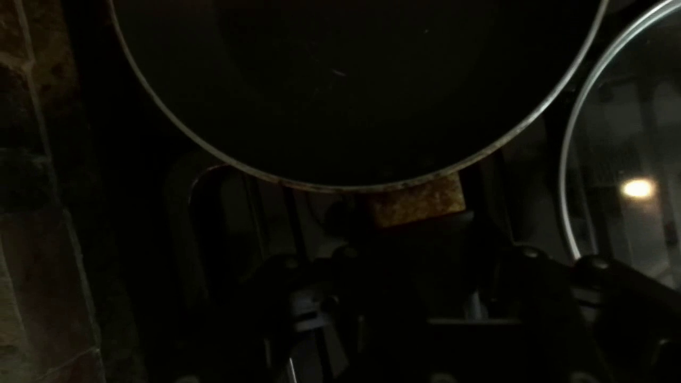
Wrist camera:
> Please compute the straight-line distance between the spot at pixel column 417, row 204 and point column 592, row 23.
8.6 cm
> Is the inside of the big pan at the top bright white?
No, the inside of the pan is very dark, almost black.
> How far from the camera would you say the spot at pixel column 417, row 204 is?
14.8 cm
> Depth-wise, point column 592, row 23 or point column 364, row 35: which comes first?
Point column 592, row 23
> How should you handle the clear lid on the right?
Move it slowly and gently, since it looks like glass and could break if knocked.
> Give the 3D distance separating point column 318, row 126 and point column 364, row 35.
4.8 cm
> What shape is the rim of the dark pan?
Round
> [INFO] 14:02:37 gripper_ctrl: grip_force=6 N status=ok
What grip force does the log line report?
6 N
